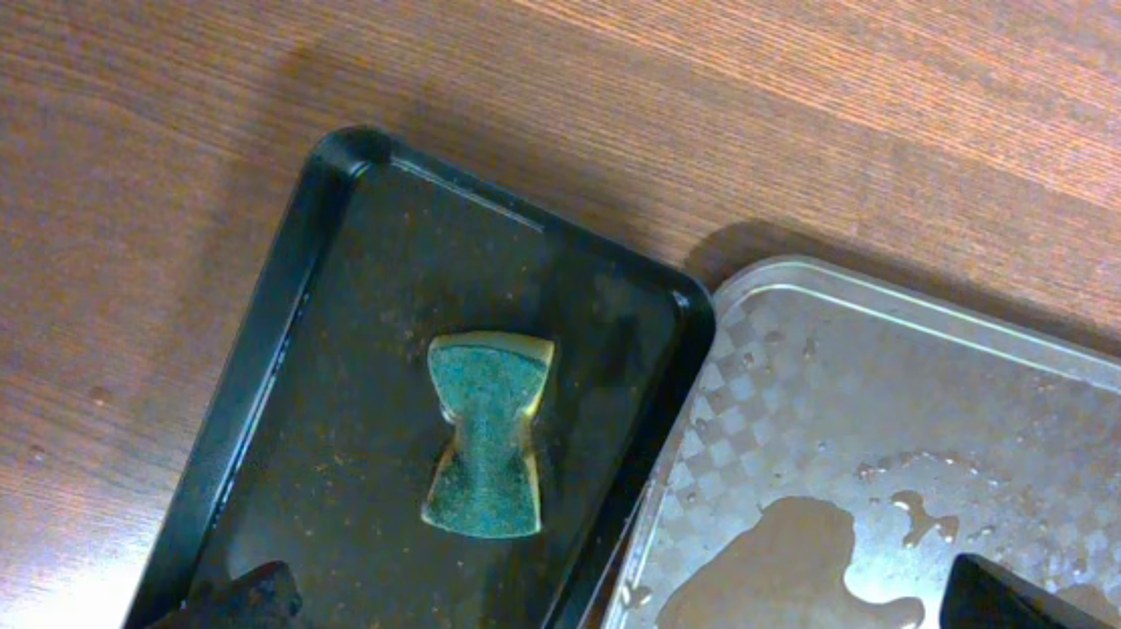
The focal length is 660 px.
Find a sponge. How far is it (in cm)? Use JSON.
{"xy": [488, 365], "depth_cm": 29.0}
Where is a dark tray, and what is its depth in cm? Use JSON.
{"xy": [416, 259], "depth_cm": 31.3}
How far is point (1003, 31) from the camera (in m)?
0.324
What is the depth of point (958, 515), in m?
0.354
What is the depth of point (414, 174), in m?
0.308
